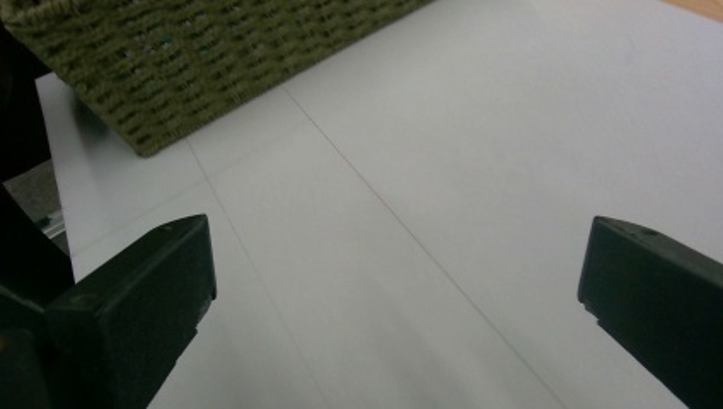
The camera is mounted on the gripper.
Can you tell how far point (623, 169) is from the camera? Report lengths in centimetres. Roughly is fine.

Approximately 23cm

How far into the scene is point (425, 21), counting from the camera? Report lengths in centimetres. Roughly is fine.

Approximately 34cm

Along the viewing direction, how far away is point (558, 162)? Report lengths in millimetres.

Approximately 242mm

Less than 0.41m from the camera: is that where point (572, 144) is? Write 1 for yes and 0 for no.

1

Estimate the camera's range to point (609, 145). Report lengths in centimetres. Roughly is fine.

Approximately 24cm

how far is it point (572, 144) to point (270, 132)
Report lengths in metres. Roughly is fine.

Approximately 0.22m

